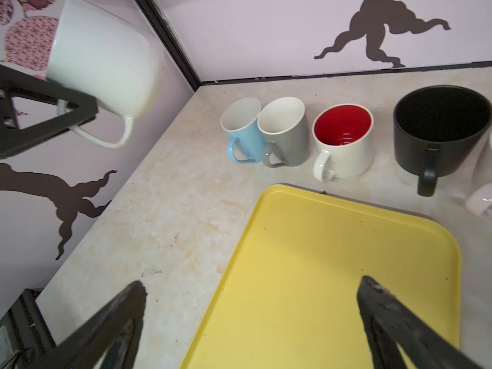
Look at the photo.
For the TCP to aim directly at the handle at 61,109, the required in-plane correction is 6.8 inches to the left and 1.6 inches up.
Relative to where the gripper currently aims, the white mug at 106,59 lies 5.1 inches to the left and 3.2 inches up.
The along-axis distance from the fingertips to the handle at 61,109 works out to 5.5 inches.
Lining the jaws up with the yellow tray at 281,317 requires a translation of 1.7 inches to the right and 8.0 inches down.
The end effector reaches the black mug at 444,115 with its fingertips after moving 10.0 inches to the right, 0.7 inches up and 8.3 inches forward.
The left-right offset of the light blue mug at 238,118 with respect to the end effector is 0.7 inches to the left.
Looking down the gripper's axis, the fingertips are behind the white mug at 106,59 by 6.2 inches.
